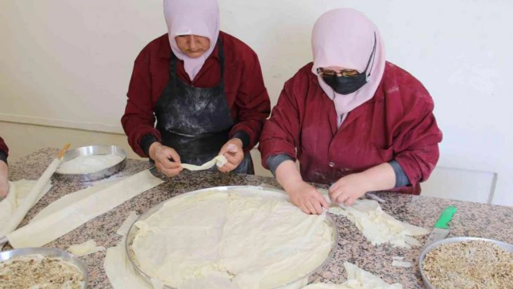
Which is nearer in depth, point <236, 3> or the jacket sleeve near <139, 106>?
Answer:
The jacket sleeve near <139, 106>.
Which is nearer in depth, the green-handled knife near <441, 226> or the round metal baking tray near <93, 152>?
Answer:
The green-handled knife.
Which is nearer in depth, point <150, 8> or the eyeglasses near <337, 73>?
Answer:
The eyeglasses near <337, 73>.
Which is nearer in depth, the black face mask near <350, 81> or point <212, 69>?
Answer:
The black face mask near <350, 81>.
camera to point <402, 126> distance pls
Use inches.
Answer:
76.4in.
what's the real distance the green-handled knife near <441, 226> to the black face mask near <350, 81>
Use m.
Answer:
0.521m.
